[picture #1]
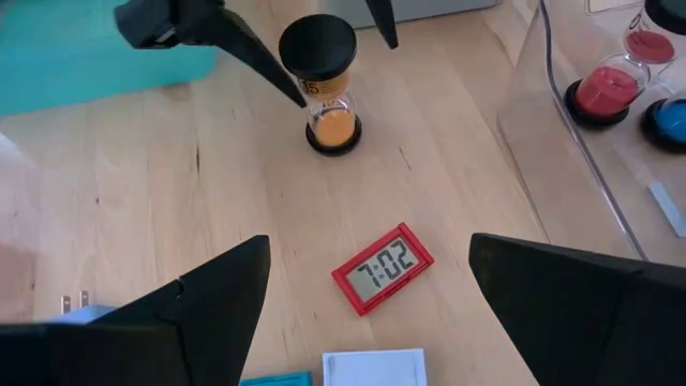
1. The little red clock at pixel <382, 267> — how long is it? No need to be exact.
0.06 metres
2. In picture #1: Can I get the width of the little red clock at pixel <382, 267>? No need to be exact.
0.04 metres
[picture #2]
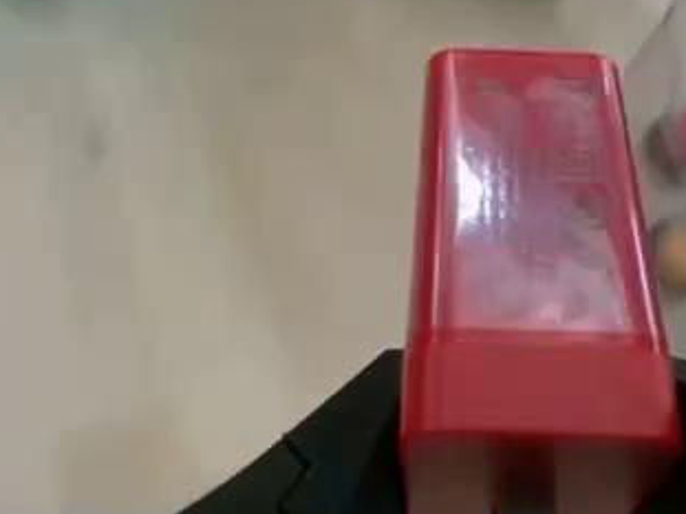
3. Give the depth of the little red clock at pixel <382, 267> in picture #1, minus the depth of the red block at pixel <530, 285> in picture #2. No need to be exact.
0.16 metres
